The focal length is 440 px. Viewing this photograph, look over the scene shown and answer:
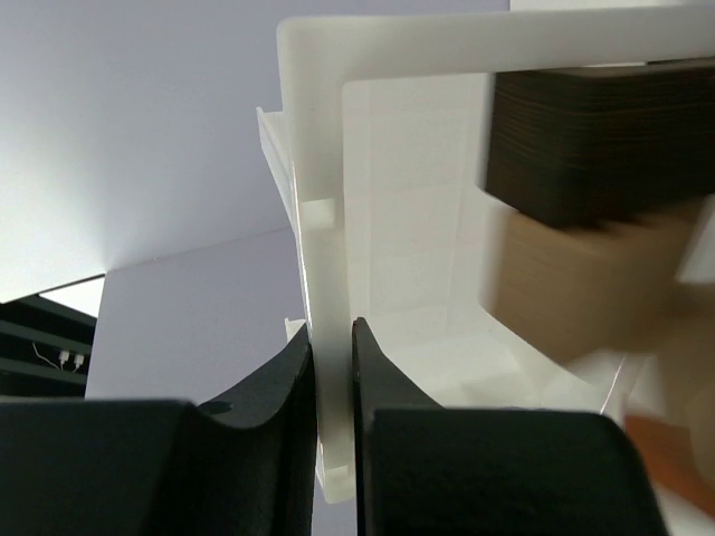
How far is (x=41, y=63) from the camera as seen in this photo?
0.464 meters

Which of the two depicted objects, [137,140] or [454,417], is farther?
[137,140]

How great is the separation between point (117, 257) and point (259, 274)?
24.7 cm

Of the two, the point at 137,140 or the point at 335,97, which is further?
the point at 137,140

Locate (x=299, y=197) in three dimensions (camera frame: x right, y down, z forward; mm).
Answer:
(-12, -16, 93)

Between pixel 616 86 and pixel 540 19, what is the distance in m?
0.021

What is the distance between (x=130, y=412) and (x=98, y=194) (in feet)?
2.318

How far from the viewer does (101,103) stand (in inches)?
20.47

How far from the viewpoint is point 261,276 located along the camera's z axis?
79.8 cm

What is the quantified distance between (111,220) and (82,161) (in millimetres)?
126

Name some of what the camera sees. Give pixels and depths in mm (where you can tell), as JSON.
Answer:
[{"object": "tan block", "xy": [564, 296]}, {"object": "dark brown block", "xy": [604, 145]}, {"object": "white container", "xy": [390, 45], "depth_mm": 82}]

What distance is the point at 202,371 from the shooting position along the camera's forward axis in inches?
28.26

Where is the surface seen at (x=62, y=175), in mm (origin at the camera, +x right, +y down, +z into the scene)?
(-398, -129, 586)

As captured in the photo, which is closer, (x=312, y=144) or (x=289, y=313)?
(x=312, y=144)

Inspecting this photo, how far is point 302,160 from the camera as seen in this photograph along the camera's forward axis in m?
0.089

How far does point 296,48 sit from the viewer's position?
0.259 ft

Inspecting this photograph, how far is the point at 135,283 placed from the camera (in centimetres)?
77.8

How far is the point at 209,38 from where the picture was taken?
47.6cm
